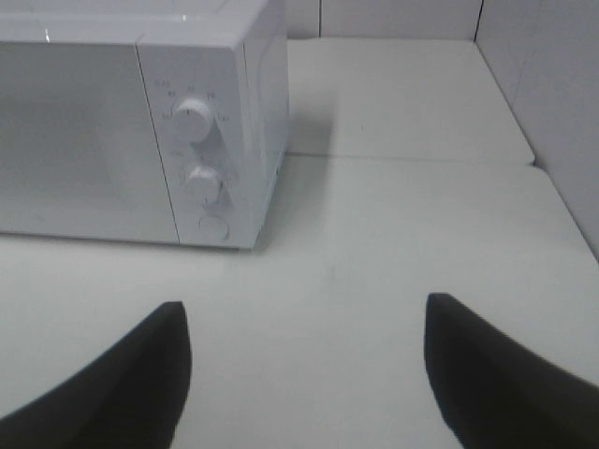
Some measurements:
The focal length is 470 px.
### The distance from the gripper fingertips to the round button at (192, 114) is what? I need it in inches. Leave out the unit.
14.0

